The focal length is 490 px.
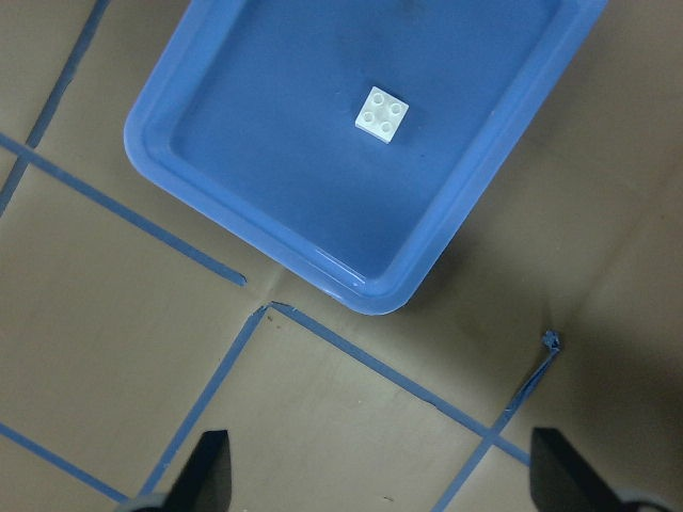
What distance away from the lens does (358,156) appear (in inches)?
16.49

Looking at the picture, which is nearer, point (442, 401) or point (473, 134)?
point (473, 134)

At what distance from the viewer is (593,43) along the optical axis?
40.3 cm

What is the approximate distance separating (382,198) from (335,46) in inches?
5.14

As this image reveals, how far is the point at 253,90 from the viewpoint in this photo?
1.351 ft

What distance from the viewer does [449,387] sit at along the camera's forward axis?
0.448m

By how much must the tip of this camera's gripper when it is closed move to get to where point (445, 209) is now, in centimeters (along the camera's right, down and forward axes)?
(7.0, -9.7, 24.4)

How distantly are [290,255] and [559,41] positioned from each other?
26.6 centimetres

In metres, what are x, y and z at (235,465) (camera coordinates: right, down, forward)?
(-0.102, 0.194, 0.463)

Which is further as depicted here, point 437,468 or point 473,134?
point 437,468

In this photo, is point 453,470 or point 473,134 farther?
point 453,470

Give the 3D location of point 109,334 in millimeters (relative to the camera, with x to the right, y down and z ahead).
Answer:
(-212, 69, 446)

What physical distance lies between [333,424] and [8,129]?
384 mm

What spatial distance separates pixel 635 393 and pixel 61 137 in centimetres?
55.3

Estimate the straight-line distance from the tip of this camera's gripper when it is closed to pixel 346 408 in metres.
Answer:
0.304

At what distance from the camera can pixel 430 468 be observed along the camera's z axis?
460mm

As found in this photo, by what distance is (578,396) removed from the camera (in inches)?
17.63

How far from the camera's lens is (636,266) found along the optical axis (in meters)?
0.430

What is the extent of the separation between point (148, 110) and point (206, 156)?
57 millimetres

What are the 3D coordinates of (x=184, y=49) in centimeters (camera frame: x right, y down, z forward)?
(-12.3, -16.0, 37.9)

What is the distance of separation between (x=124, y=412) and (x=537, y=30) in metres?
0.491

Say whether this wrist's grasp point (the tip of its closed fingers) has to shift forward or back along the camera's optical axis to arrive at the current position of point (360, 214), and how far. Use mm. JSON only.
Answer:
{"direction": "forward", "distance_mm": 266}

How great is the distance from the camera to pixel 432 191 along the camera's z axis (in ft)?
1.385

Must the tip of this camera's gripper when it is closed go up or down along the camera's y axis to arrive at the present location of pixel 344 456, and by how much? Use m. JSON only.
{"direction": "down", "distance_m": 0.127}

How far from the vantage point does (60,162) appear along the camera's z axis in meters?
0.425
